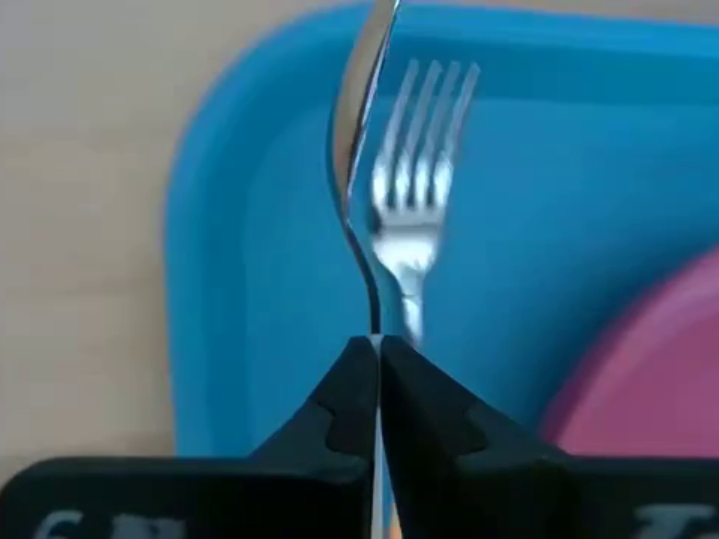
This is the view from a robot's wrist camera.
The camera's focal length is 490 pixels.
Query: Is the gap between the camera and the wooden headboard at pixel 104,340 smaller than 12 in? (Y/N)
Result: This photo doesn't show any wooden headboard.
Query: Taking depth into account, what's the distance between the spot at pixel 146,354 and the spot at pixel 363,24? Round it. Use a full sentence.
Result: The distance separating the spot at pixel 146,354 and the spot at pixel 363,24 is roughly 5 in.
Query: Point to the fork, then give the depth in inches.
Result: 415,178, 7 in
